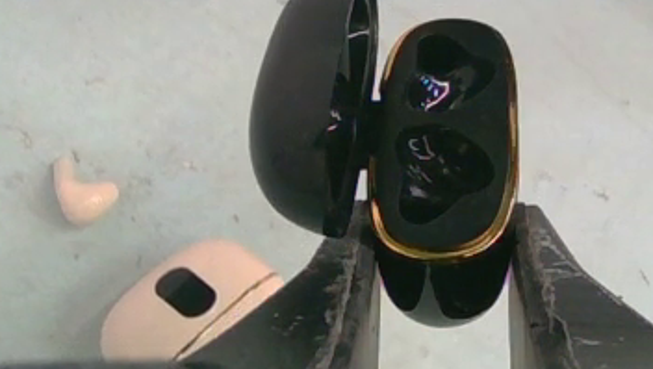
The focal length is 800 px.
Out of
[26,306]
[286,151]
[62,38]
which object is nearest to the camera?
[286,151]

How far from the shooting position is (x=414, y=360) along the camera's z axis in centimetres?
27.0

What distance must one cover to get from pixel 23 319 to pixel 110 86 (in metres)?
0.100

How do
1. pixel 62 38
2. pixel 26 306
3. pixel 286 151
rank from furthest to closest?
1. pixel 62 38
2. pixel 26 306
3. pixel 286 151

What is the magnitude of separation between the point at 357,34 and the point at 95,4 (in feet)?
0.847

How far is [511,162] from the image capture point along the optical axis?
12.0 centimetres

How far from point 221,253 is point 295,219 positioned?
151 mm

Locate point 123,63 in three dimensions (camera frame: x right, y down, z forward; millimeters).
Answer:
(-79, -49, 336)

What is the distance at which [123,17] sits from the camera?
1.157 ft

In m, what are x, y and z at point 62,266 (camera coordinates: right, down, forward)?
(-0.084, 0.026, 0.282)

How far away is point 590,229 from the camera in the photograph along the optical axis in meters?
0.307

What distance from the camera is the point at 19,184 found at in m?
0.299

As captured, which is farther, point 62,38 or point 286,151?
point 62,38

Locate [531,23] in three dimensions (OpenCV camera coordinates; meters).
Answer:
(0.101, -0.079, 0.377)

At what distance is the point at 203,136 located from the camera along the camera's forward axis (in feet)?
1.046

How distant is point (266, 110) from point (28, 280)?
0.189 meters

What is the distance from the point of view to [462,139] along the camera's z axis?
123 mm

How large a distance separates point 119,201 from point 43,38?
0.290ft

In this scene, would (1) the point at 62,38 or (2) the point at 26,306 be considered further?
(1) the point at 62,38

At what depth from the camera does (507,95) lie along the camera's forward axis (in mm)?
126

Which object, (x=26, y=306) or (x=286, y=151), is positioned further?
(x=26, y=306)

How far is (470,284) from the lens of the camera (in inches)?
4.74

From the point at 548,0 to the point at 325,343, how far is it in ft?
1.117
